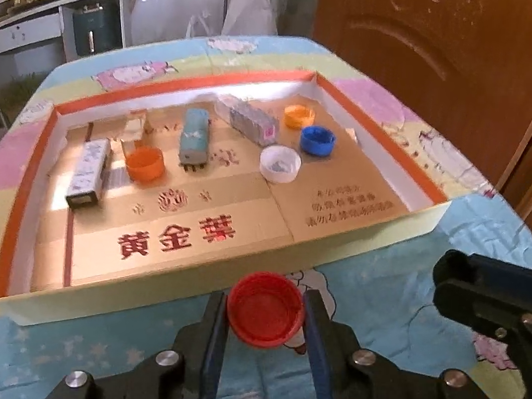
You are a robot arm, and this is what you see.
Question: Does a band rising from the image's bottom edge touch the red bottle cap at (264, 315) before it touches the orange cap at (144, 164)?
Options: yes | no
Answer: yes

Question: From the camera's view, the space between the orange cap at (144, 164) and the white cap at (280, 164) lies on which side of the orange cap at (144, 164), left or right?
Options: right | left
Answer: right

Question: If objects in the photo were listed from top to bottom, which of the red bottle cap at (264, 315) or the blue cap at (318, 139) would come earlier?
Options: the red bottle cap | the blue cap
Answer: the blue cap

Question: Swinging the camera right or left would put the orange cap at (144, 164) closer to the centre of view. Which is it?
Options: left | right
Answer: left

